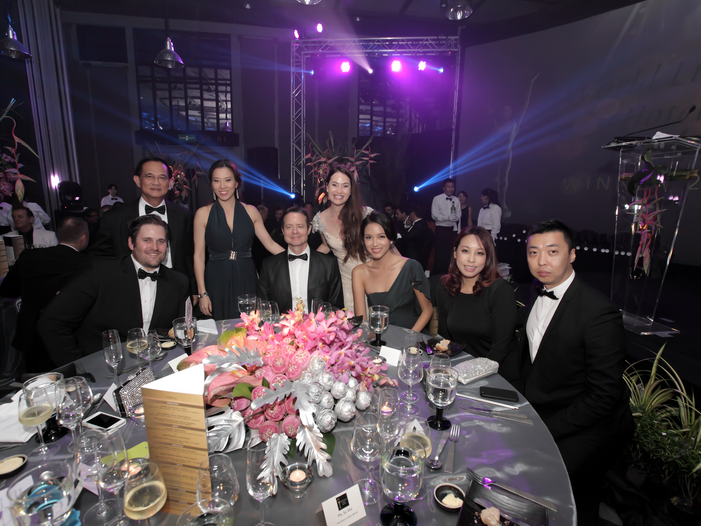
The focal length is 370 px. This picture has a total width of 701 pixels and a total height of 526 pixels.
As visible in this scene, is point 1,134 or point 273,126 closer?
point 1,134

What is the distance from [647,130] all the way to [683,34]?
3128mm

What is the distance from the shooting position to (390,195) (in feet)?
35.2

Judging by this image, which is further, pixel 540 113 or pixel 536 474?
pixel 540 113

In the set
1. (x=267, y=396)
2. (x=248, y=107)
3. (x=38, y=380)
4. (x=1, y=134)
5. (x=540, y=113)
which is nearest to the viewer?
(x=267, y=396)

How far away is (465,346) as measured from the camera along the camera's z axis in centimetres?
229

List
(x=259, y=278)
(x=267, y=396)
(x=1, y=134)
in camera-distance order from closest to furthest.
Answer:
(x=267, y=396)
(x=259, y=278)
(x=1, y=134)

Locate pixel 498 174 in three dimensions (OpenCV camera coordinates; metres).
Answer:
(3.53, -2.10, 8.89)

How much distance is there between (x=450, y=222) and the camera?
25.4 ft

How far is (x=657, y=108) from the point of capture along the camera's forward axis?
628 centimetres

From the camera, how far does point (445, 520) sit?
3.22ft

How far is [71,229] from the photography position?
3.11 m

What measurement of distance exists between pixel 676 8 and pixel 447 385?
8.15m

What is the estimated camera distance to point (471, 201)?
955 centimetres

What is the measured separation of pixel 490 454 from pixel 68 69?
13400 millimetres

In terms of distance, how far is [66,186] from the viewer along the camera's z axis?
7465 millimetres

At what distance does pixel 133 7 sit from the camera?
9.69 metres

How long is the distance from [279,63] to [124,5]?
4080 millimetres

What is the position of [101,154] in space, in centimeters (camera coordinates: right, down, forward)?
(-712, -310, 1059)

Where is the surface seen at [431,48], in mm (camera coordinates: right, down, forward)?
(1906, -5069, 8807)

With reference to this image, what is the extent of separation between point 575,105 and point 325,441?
28.3ft

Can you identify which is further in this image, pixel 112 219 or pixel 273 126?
pixel 273 126

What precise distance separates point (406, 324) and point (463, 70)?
8464mm
